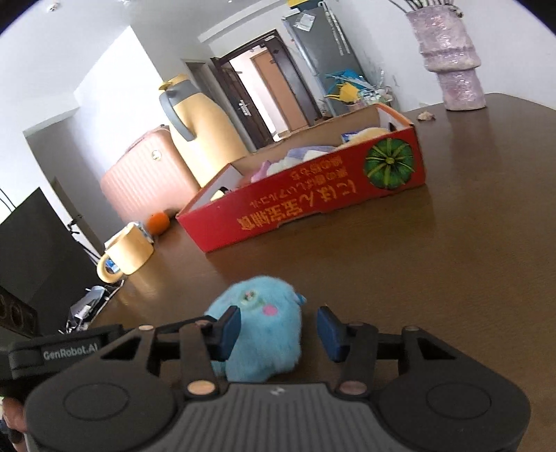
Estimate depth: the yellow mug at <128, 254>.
about 49.2 cm
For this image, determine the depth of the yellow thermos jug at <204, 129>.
about 49.1 cm
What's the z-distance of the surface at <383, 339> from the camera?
about 9.5 cm
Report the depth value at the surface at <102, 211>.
about 344.8 cm
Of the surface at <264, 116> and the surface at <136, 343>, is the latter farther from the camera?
no
